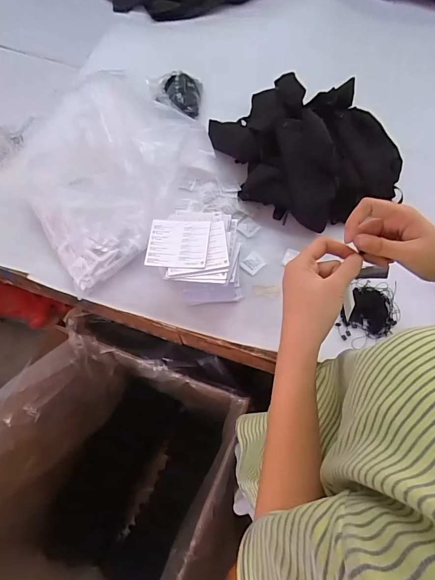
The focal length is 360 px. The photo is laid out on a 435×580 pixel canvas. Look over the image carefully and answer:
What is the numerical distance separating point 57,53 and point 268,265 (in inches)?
46.36

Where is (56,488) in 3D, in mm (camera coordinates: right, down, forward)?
(-522, 655, 1196)

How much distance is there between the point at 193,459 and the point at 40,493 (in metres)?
0.486

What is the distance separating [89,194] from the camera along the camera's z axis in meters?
0.730

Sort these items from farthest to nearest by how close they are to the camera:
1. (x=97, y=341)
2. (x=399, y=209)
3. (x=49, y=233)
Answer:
(x=97, y=341) > (x=49, y=233) > (x=399, y=209)

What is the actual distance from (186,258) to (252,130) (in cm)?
34.8

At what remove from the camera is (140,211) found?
70.9 centimetres

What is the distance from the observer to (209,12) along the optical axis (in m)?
1.114

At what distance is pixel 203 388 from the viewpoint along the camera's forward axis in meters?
0.807

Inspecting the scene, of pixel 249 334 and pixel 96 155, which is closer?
pixel 249 334

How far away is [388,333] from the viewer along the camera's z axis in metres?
0.648

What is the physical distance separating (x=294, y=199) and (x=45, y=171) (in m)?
0.508

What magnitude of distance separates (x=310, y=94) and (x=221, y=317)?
0.811 metres

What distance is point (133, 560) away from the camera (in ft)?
3.694

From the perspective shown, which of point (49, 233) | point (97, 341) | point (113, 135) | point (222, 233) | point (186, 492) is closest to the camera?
point (222, 233)

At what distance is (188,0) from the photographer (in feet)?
3.612

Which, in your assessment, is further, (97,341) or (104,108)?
(97,341)

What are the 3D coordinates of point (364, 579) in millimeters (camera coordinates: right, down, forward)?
(55, 108, 124)

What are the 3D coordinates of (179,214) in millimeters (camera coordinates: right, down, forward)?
(-62, -127, 653)

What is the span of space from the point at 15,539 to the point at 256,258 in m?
1.082

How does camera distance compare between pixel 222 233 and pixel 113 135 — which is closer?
pixel 222 233

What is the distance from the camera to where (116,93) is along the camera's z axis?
2.462 ft

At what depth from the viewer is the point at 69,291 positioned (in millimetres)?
734
